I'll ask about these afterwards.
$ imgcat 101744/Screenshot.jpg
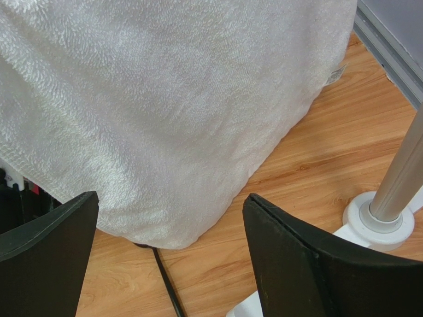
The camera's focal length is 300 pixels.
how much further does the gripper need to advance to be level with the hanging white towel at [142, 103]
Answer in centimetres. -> 6.2
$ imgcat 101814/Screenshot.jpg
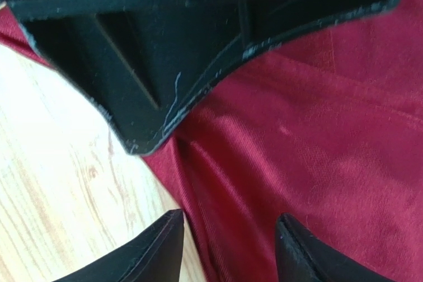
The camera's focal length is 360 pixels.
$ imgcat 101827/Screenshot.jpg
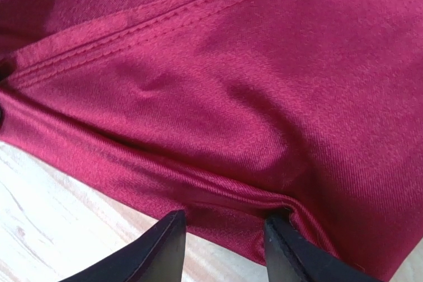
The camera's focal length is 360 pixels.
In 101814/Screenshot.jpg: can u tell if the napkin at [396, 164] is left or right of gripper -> right
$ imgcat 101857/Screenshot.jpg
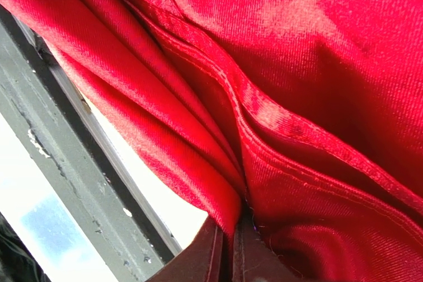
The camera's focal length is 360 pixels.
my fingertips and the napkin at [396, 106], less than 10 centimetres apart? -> yes
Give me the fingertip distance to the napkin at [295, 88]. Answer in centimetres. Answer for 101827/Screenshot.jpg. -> 5.9
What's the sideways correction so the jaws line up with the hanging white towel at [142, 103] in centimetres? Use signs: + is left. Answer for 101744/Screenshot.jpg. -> +1.6
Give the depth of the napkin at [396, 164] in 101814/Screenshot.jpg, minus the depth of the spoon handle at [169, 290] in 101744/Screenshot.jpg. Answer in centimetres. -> -17.1
